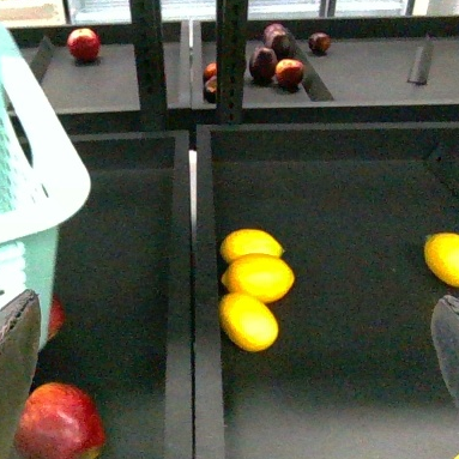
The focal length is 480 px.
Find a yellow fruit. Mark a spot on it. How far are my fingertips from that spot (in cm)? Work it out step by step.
Where the fingertips would meet: at (234, 310), depth ≈ 10.0 cm
Yellow fruit: at (257, 276), depth ≈ 61.3 cm
Ahead = object depth − fingertip depth = 61.3 − 10.0 = 51.3 cm
Right of the fingertips ≈ 6.9 cm
Down from the fingertips ≈ 7.1 cm
Straight-line distance = √(ahead² + right² + down²) = √(51.3² + 6.9² + 7.1²) = 52.2 cm
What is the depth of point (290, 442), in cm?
47.1
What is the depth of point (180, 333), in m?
0.507
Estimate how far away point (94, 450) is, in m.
0.424
